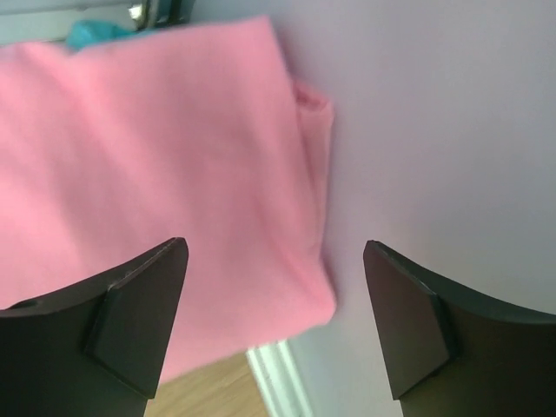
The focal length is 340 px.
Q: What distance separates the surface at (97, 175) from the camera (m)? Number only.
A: 0.177
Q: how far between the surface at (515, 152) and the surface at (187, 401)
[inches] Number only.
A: 10.6
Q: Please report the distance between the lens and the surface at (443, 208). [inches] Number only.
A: 5.2
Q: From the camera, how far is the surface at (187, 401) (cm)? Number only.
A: 26.1
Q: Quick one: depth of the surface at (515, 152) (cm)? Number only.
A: 10.7
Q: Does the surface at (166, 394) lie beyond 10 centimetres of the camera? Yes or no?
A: yes
